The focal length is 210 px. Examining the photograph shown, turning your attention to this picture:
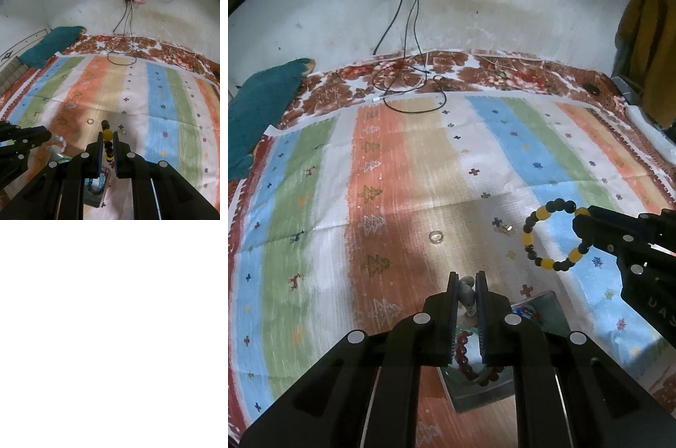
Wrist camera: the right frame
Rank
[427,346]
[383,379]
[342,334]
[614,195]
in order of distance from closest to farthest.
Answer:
[383,379] → [427,346] → [342,334] → [614,195]

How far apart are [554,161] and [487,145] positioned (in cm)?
15.5

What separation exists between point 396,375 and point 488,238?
10.63 inches

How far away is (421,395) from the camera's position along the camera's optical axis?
0.599 feet

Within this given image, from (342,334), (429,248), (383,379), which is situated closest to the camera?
(383,379)

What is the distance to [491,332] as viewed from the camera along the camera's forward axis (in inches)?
2.90

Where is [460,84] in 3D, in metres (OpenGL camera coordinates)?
(0.020, 0.469, -0.607)

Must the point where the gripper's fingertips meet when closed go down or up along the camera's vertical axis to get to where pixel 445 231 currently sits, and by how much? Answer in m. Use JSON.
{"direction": "up", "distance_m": 0.026}

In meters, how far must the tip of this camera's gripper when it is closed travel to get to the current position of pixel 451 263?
0.156

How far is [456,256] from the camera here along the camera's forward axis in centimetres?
29.1

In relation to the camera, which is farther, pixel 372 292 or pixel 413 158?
pixel 413 158

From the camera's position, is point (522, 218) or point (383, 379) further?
point (522, 218)

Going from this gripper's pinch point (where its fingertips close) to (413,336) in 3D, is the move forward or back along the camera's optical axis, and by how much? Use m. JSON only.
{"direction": "back", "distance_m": 0.061}

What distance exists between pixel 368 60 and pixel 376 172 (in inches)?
26.95

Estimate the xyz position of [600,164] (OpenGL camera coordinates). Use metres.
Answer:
(0.386, 0.160, -0.441)

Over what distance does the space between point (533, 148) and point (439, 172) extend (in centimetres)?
23.1

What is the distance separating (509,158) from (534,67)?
0.687 meters

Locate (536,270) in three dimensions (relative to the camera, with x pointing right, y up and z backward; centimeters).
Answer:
(12.1, -6.7, -28.2)

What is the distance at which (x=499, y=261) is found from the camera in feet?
0.950

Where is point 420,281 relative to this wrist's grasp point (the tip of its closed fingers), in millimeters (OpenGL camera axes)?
(-51, -38, -137)

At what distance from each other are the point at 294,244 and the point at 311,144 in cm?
28.6

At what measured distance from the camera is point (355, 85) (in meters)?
0.569

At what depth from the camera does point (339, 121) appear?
0.468 metres

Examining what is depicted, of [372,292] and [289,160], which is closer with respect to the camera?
[372,292]

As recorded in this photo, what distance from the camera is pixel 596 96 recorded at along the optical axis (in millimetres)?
707

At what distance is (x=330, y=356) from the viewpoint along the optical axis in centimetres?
5.5

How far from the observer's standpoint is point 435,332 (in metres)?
0.076
